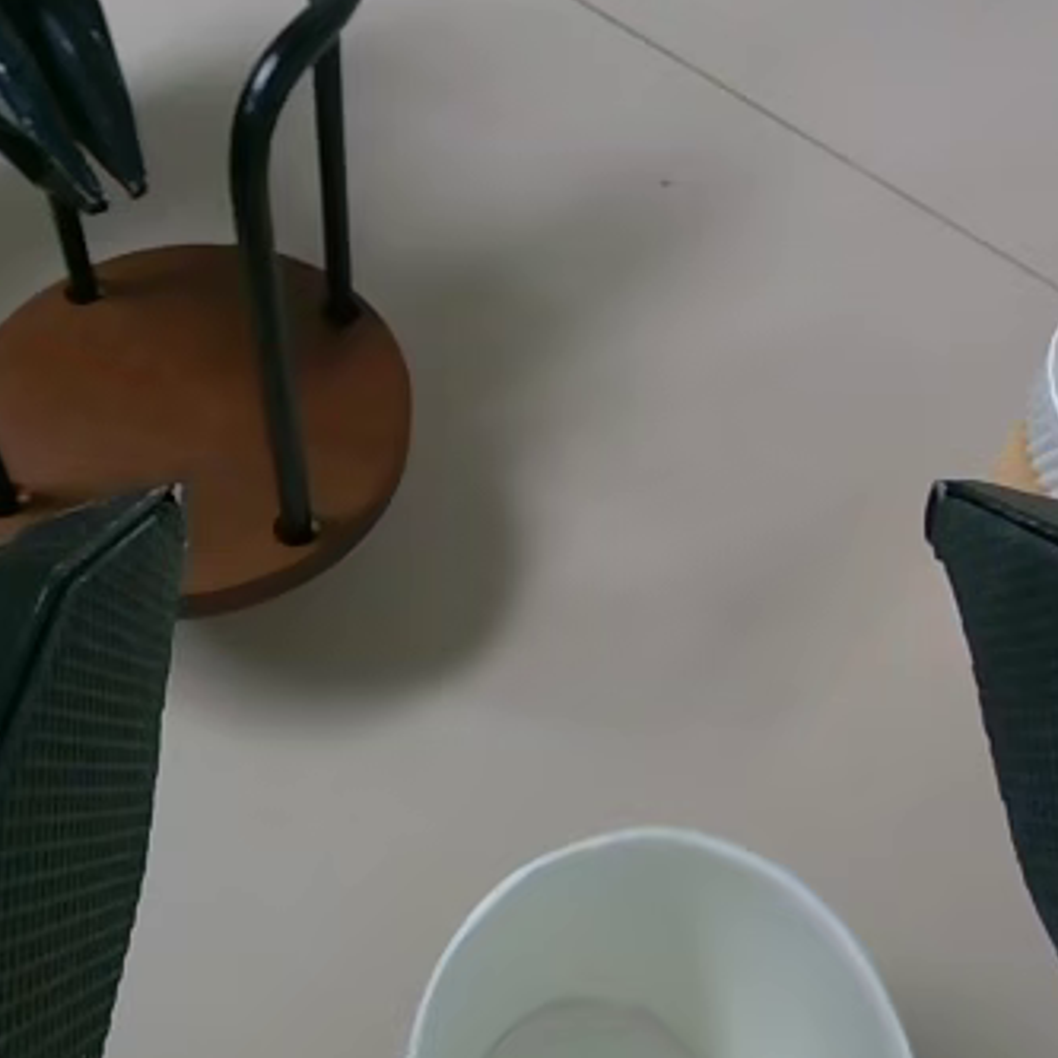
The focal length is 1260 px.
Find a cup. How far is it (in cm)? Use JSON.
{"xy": [649, 996], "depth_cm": 25.1}
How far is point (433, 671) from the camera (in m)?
0.300
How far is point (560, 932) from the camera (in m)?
0.222
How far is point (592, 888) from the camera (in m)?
0.209
